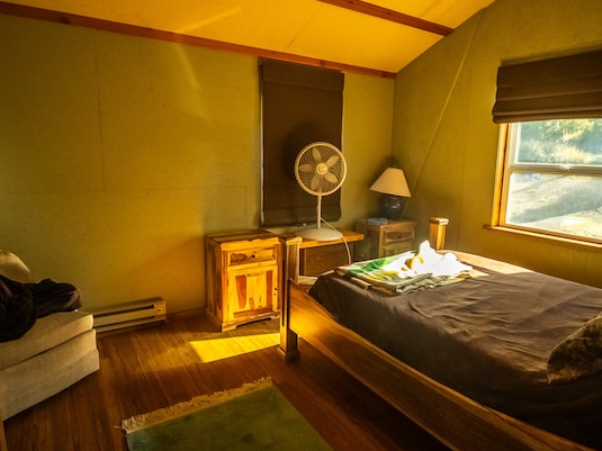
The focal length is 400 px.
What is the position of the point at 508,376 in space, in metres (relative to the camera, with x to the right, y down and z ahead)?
(0.73, 0.53, 1.37)

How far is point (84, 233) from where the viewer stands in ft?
9.15

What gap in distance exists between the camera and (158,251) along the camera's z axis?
3064 millimetres

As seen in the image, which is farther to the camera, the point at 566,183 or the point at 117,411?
the point at 566,183

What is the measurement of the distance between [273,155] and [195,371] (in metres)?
1.82

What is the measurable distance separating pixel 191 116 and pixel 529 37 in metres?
2.58

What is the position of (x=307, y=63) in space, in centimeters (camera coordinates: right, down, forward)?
(6, -141, 345)

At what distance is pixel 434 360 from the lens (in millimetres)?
1614

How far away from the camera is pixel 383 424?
1975 millimetres

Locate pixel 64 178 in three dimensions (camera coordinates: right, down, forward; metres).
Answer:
(-1.55, -0.31, 2.67)

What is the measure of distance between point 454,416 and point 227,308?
74.4 inches

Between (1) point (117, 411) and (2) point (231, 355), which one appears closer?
(1) point (117, 411)

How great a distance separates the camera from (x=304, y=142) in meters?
3.54

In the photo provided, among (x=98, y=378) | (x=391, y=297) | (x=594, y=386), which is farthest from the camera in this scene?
(x=98, y=378)

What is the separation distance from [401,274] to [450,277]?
12.1 inches

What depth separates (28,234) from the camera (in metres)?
2.62

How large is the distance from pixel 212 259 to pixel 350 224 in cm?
151

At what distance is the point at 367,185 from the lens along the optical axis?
4069 mm

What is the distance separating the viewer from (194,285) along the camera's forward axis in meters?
3.27

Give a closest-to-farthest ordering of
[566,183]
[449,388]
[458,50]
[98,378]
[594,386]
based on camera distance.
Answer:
[594,386] → [449,388] → [98,378] → [566,183] → [458,50]

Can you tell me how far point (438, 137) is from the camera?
365 centimetres

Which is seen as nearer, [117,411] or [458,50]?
[117,411]

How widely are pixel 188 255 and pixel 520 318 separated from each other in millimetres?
2376
